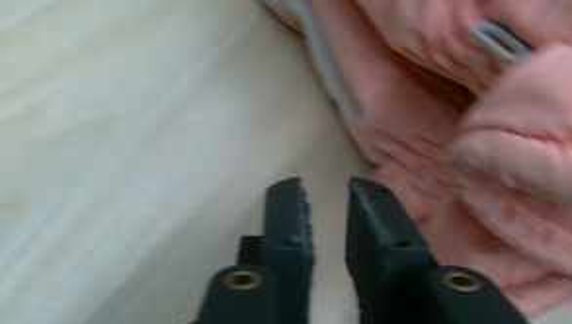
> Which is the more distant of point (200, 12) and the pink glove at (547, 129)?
Point (200, 12) is farther.
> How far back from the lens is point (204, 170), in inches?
The depth is 6.0in.
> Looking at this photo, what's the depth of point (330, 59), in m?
Looks like 0.154m.
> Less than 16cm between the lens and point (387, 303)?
Yes
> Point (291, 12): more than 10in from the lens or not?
No
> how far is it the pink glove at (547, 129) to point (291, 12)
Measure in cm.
They're about 11.3cm apart.
